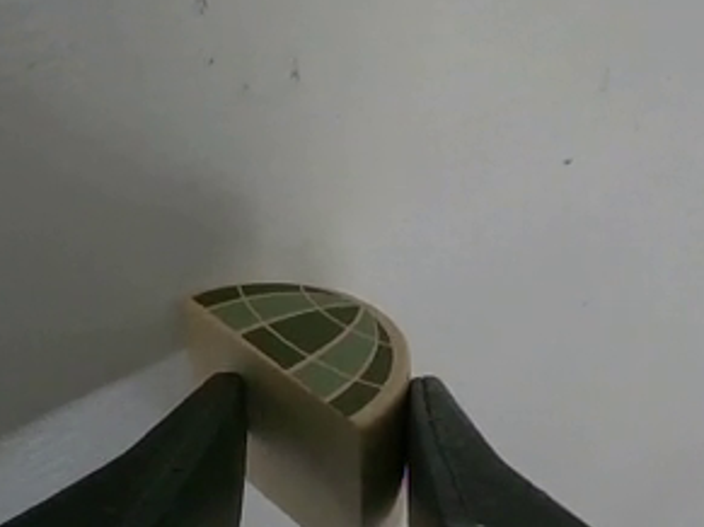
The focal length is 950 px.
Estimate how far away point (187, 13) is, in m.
0.135
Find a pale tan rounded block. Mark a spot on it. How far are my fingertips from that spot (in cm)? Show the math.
Where the fingertips would meet: at (322, 400), depth ≈ 14.9 cm
Pale tan rounded block: at (325, 448), depth ≈ 13.6 cm
Ahead = object depth − fingertip depth = 13.6 − 14.9 = -1.3 cm
Right of the fingertips ≈ 0.1 cm
Down from the fingertips ≈ 0.5 cm
Total distance = √(ahead² + right² + down²) = √((-1.3)² + 0.1² + 0.5²) = 1.4 cm
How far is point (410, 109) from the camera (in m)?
0.176
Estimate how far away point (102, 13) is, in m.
0.126
